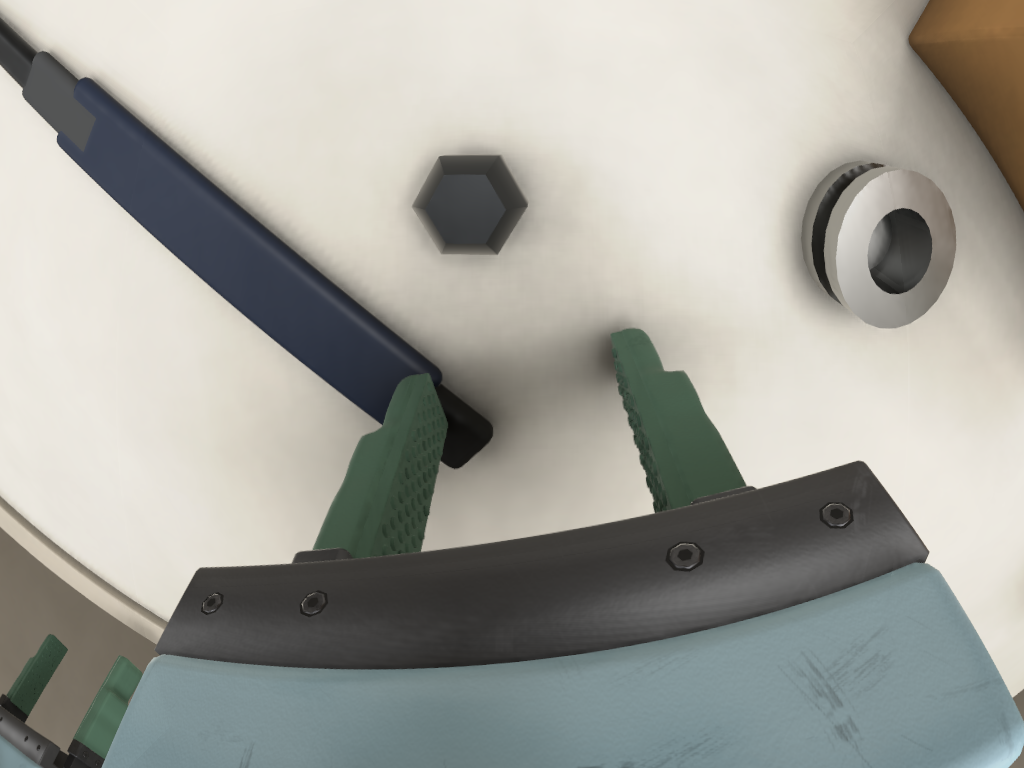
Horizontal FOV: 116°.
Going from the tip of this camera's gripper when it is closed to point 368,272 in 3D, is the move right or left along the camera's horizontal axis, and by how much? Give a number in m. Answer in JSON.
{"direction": "left", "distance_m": 0.048}

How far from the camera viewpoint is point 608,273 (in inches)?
5.68

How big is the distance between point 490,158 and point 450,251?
0.086ft

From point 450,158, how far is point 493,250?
26 millimetres

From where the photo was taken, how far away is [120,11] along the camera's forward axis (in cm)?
10.3

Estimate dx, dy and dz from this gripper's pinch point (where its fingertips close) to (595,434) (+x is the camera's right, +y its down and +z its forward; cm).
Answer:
(2.5, 1.8, 1.9)

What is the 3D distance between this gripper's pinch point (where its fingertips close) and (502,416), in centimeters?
2.2

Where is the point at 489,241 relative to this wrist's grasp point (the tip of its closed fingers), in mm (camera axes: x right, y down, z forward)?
(-10, -34, -31)

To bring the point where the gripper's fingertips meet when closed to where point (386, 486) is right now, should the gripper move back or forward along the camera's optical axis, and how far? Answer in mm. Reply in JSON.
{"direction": "back", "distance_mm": 47}

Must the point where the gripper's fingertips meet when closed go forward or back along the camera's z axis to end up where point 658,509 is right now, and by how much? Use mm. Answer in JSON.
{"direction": "back", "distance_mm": 54}

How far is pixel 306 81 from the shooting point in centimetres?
12.0

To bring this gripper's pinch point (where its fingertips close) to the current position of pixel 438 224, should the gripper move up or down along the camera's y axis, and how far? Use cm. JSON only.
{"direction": "up", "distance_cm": 3.8}

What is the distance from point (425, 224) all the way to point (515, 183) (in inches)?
1.00

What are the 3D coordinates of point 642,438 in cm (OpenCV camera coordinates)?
(2.8, 1.2, 10.5)

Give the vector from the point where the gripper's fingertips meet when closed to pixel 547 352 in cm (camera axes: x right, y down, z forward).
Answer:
(0.7, -0.9, 0.5)

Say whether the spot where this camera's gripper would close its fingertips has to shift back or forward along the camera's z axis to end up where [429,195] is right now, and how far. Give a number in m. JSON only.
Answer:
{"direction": "back", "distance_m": 0.035}

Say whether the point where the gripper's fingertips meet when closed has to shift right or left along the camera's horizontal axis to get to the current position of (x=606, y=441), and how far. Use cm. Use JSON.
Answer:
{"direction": "right", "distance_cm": 2.9}

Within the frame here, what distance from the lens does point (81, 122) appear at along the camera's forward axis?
11.5cm

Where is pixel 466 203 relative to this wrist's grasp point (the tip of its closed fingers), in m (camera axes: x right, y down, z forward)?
(-0.015, -0.043, -0.036)

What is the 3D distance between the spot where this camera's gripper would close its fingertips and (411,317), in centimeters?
4.1
